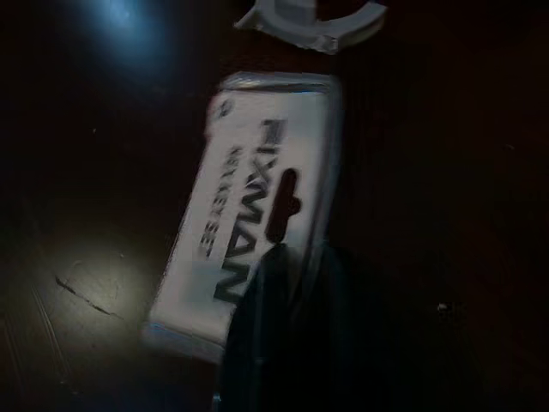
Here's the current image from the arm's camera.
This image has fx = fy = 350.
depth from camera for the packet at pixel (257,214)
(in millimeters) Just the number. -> 121
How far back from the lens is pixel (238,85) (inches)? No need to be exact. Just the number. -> 5
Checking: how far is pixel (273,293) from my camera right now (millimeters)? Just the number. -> 84
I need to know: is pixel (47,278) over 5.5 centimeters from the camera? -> yep
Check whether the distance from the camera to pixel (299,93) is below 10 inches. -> yep
